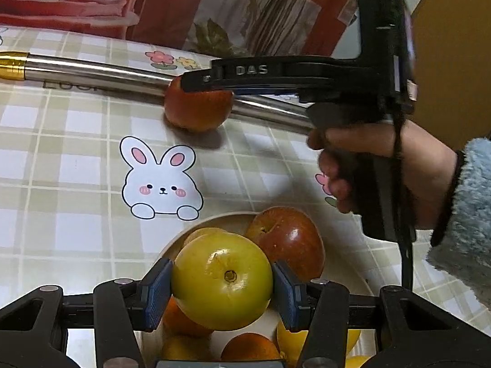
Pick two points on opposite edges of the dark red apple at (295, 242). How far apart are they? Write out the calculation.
Physical size ≈ 5.9 cm
Edge pixels: (254, 217), (324, 259)
Apparent size = sqrt((324 - 254)^2 + (259 - 217)^2) = 82 px
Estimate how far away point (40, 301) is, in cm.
8.5
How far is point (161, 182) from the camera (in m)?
0.294
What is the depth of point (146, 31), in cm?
63.8
